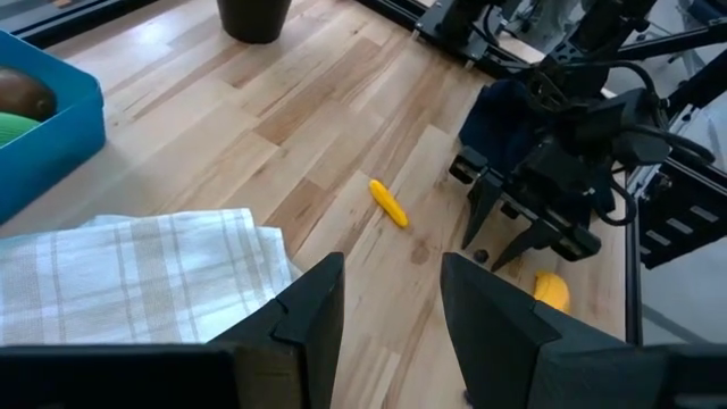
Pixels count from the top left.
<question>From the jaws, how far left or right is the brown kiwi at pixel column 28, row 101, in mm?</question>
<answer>Left by 309 mm.</answer>
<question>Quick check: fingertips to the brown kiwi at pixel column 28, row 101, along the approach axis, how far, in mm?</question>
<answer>238 mm.</answer>
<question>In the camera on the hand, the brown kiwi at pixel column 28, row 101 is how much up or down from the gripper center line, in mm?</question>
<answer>Up by 34 mm.</answer>
